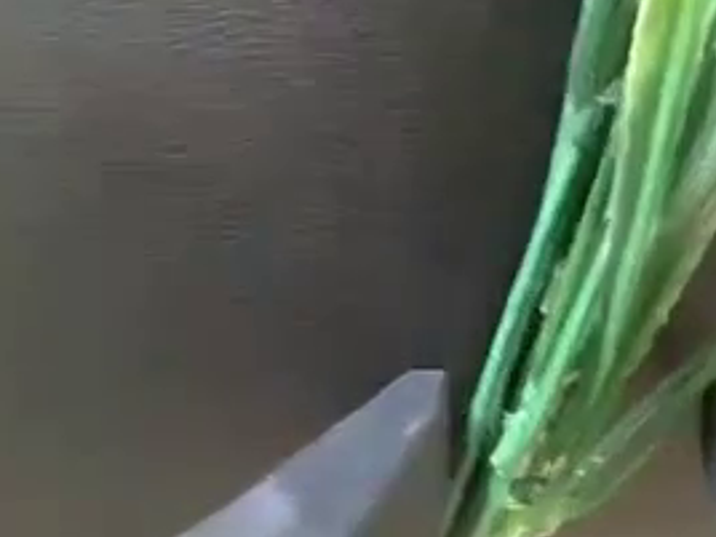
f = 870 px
**What is the direct line distance between point [68, 394] and point [353, 44]? Answer in m. Digits only.**
0.054

**Please report the distance between the lens and point [353, 44]. Answer in m. Digits only.**
0.096

**Which of point [108, 284] and point [661, 142] is at the front, depth-wise?**
point [661, 142]

**Depth of point [621, 532] from the viewer? Answer in m. Digits only.**
0.107

**Estimate the camera's range to point [68, 394]. Answer in m. Digits only.**
0.110

**How far off is point [108, 284] from point [621, 532]? Answer in m. Digits only.**
0.069

